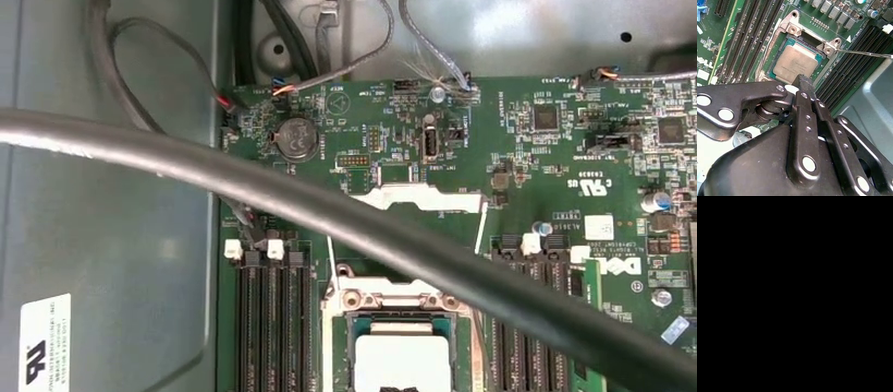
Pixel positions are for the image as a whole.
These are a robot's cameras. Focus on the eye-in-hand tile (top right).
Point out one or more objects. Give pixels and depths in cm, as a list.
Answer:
- cpu (797, 61): 18.4 cm

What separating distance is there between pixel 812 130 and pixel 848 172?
25mm

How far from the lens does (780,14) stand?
0.163 m

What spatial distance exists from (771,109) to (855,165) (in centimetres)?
6.0

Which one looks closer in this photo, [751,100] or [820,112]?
[751,100]

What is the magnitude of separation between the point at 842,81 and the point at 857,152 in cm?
11.7

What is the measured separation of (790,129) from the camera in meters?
0.086

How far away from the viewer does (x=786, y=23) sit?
168mm

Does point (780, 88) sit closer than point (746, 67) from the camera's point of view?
Yes

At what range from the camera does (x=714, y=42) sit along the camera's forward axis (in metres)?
0.176

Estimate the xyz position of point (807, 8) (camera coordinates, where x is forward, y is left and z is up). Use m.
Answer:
(0.162, -0.013, 0.091)

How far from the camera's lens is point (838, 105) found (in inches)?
9.05

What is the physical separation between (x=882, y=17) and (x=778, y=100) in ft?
0.473

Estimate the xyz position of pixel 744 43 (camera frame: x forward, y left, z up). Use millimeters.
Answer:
(176, 56, 60)

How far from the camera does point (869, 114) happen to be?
0.608ft

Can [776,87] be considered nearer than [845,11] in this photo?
Yes

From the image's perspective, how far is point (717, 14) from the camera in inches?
5.99

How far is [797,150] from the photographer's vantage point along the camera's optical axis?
67 millimetres
